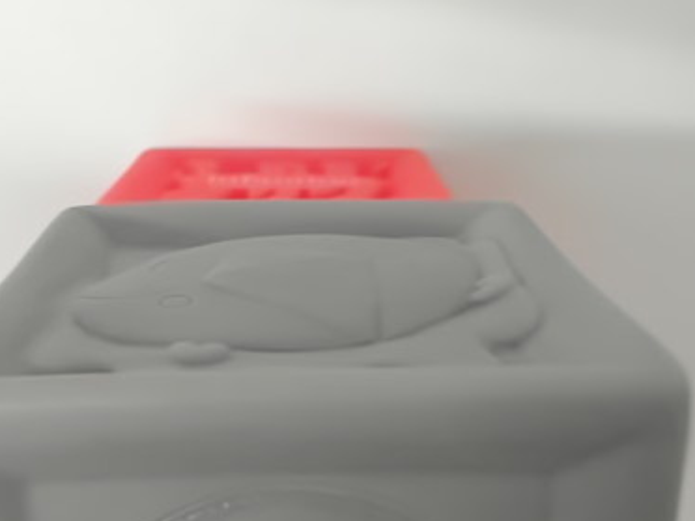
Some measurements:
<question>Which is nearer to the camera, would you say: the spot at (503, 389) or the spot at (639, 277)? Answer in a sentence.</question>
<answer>Out of the spot at (503, 389) and the spot at (639, 277), closest to the camera is the spot at (503, 389).</answer>
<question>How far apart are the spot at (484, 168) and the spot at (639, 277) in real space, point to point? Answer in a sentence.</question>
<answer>The distance from the spot at (484, 168) to the spot at (639, 277) is 3.9 centimeters.</answer>
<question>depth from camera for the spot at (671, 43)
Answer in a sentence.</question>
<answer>Looking through the camera, the spot at (671, 43) is about 17.9 centimeters away.</answer>
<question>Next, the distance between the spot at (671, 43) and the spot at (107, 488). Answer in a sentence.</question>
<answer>The spot at (671, 43) and the spot at (107, 488) are 14.4 centimeters apart.</answer>
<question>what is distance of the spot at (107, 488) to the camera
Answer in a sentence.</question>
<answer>The spot at (107, 488) has a depth from the camera of 7.3 centimeters.</answer>
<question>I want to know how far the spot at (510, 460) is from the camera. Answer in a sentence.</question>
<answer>In this image, the depth of the spot at (510, 460) is roughly 7.5 centimeters.</answer>
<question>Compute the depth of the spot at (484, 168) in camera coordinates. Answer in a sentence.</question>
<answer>The distance between the lens and the spot at (484, 168) is 18.5 centimeters.</answer>
